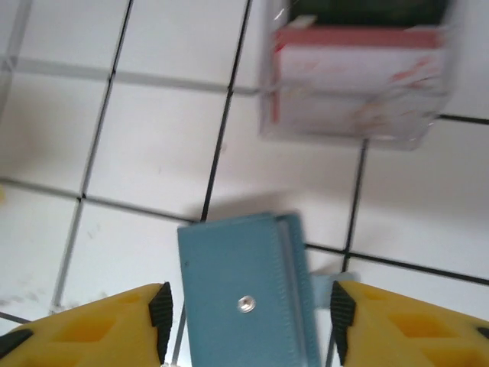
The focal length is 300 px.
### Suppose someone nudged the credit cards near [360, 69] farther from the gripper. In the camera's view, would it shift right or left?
right

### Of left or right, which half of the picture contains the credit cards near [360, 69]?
right

